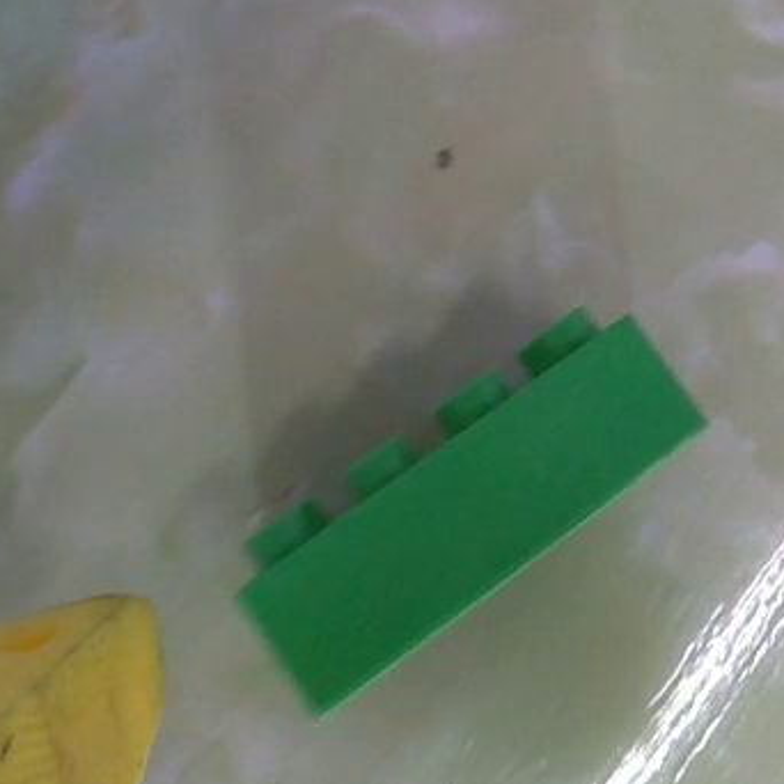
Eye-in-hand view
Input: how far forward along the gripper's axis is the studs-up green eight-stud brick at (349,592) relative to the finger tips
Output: 1.2cm
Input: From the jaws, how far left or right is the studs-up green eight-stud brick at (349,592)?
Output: left: 2.0cm
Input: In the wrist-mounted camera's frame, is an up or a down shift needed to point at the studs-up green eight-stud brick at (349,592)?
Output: down
